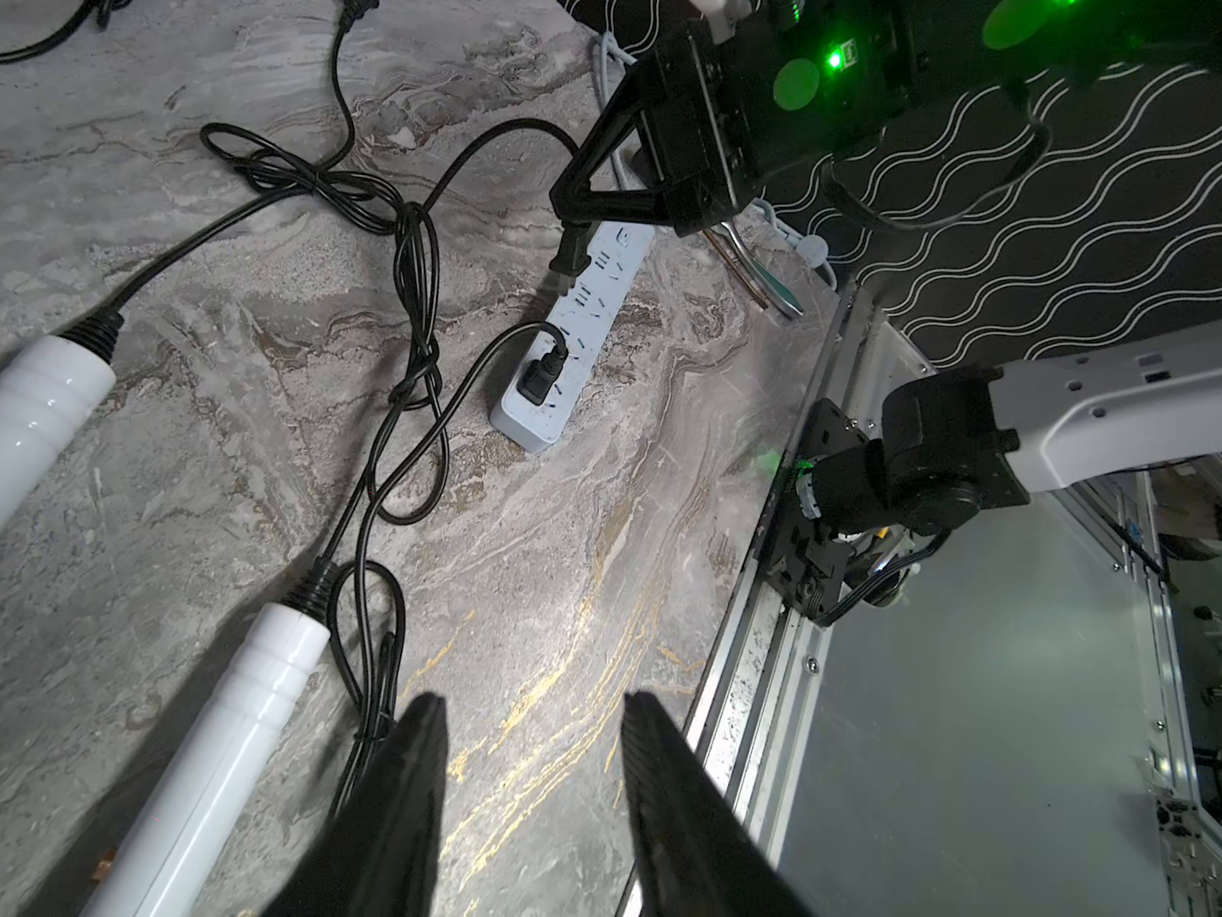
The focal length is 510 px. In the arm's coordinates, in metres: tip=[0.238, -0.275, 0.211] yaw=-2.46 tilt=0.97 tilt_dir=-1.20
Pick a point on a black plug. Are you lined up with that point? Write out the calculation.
Black plug: at (542, 374)
Going straight down, the gripper lands at: (384, 703)
Offset right in the picture ≈ 0.073 m
Offset up in the picture ≈ 0.174 m
Picture right, in the arm's axes = (cos(yaw), sin(yaw)) = (cos(-2.46), sin(-2.46)) = (-0.777, -0.630)
Picture up, in the arm's axes = (-sin(yaw), cos(yaw)) = (0.630, -0.777)
Move = offset right × picture right + offset up × picture up = 0.073 × (-0.777, -0.630) + 0.174 × (0.630, -0.777) = (0.053, -0.181) m
Target = tip + move = (0.238, -0.275) + (0.053, -0.181) = (0.291, -0.456) m
Distance to move = √(0.053² + (-0.181)²) = 0.189 m
Lined up (within 0.02 m)? 0.189 ≥ 0.02, so no
